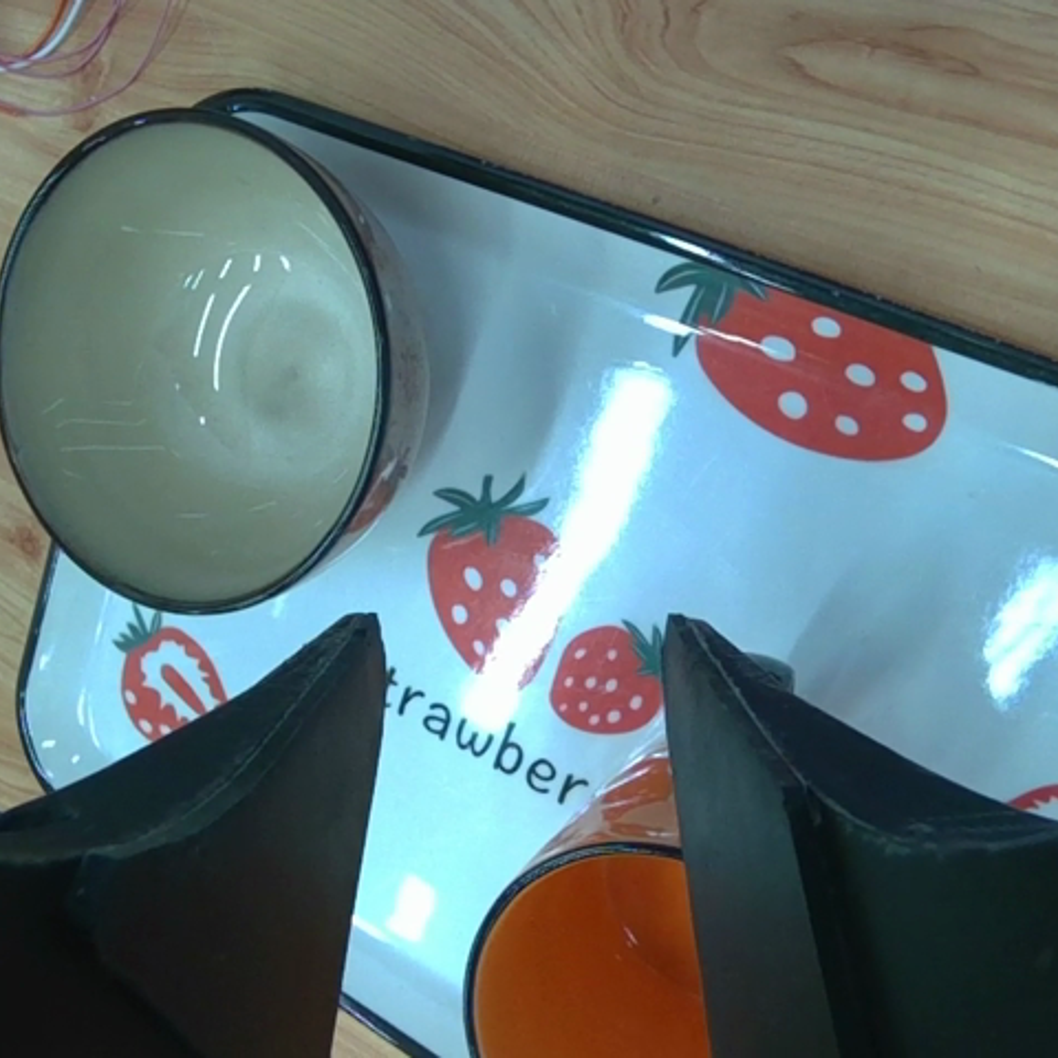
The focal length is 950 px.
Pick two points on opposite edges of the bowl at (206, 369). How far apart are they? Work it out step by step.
True span ≈ 12.8 cm
Edges: (134, 118), (271, 597)
Apparent span = √((271 − 134)² + (597 − 118)²) = 498 px
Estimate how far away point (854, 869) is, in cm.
5.9
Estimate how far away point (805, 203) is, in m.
0.25
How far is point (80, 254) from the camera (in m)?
0.27
